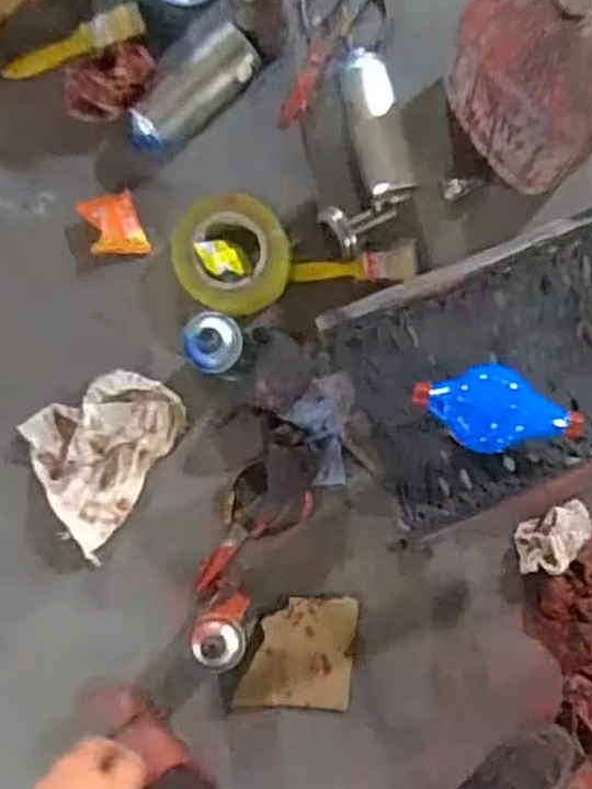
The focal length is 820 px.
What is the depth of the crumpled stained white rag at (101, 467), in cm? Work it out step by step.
Edge pixels: (168, 386), (61, 535)
Real span: about 23.2 cm
Span in the image = sqrt((168 - 61)^2 + (535 - 386)^2) = 183 px
Depth = focal length * real span / span in the image = 820 * 23.2 / 183 = 104.0 cm
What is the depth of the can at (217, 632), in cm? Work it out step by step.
Edge pixels: (220, 596), (220, 674)
Real span: about 9.5 cm
Span in the image = 674 - 596 = 78 px
Depth = focal length * real span / span in the image = 820 * 9.5 / 78 = 99.9 cm
